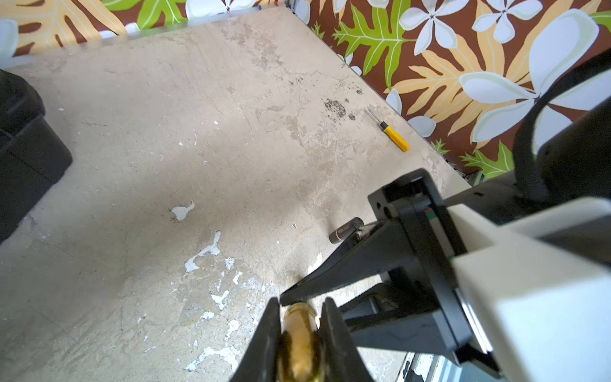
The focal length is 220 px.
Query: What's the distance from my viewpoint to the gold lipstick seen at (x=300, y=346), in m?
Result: 0.073 m.
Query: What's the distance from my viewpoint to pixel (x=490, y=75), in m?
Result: 0.480 m.
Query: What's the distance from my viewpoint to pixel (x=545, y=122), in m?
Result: 0.462 m.
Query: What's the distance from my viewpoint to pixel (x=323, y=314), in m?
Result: 0.088 m.
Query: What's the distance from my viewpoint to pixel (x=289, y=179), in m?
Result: 0.397 m.
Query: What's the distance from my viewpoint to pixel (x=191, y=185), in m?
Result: 0.334 m.
